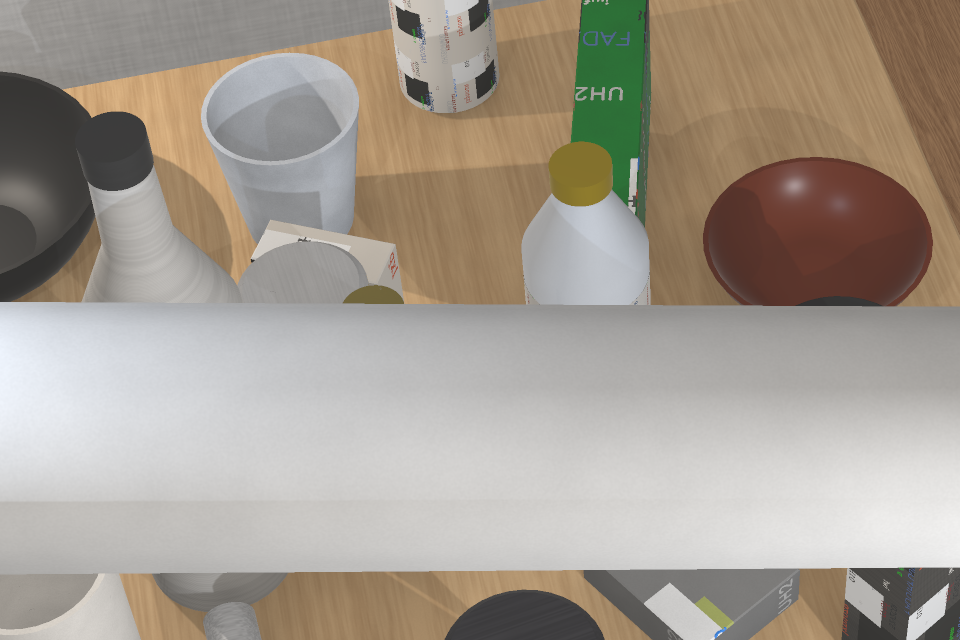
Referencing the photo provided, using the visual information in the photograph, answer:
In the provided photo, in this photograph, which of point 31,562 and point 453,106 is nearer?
point 31,562

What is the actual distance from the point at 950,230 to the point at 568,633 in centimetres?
40.5

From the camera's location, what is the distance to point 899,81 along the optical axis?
2684 millimetres

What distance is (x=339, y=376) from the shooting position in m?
0.54

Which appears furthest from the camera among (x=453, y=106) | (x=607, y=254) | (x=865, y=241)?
(x=453, y=106)

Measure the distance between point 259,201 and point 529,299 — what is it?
20.2cm

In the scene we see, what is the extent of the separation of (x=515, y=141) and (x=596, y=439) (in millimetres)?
850

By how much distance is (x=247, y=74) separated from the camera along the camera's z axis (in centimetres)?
131.8

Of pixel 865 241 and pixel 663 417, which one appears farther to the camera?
pixel 865 241

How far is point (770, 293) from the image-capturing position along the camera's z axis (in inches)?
50.85

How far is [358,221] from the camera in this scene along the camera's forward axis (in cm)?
135.4

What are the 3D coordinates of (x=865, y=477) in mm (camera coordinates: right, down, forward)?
(90, 37, 555)

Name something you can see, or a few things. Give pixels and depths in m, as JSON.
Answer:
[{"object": "cup", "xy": [286, 127], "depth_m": 1.349}]

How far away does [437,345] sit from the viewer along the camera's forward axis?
552 mm

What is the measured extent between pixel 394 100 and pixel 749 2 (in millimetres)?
228

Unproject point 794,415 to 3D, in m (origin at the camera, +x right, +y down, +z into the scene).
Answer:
(0.074, 0.022, 0.553)

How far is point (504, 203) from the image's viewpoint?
1355 mm

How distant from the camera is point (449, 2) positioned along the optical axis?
4.369 feet
